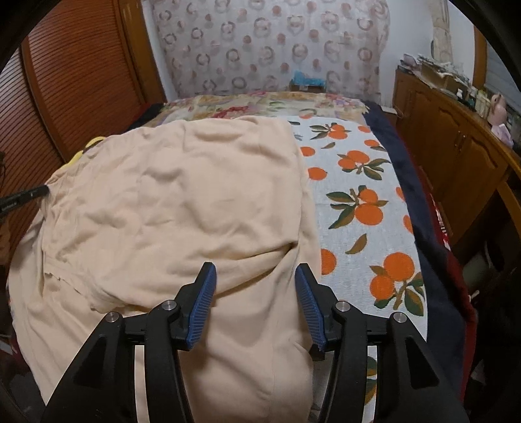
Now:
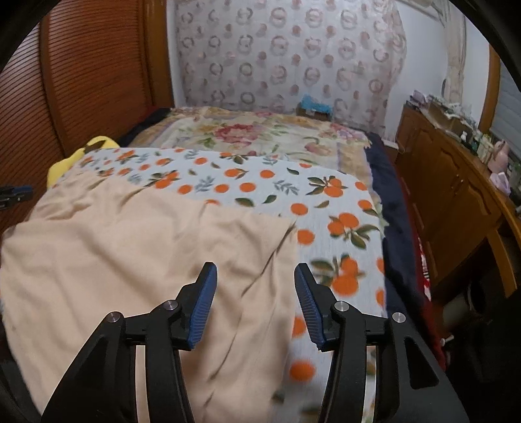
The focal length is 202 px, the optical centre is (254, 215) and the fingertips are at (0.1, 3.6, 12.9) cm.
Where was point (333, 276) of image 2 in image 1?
[354, 205]
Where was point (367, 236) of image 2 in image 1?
[380, 169]
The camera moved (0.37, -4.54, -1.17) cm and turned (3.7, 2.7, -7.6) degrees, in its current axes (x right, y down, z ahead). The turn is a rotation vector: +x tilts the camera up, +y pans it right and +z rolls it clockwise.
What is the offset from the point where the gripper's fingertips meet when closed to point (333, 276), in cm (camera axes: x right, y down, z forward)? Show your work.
In image 1: (354, 205)
Lens distortion: too large to triangulate
Depth by eye ≈ 18.0 cm
Right of the camera ≈ 7.7 cm
Down from the camera ≈ 5.9 cm
From the fingertips = (right, down, depth) - fingertips = (7.7, 5.9, 18.0) - (0.1, 3.6, 12.9) = (7.6, 2.3, 5.1) cm
Is that point where the fingertips would close? no
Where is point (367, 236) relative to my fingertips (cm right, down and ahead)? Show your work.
In image 1: (380, 169)
Lens distortion: too large to triangulate
Depth by eye ≈ 20.8 cm
Right of the camera ≈ 13.1 cm
Down from the camera ≈ 2.4 cm
From the fingertips = (right, down, depth) - fingertips = (13.1, 2.4, 20.8) - (0.1, 3.6, 12.9) = (13.0, -1.2, 7.9) cm
Is that point where the fingertips would close? no
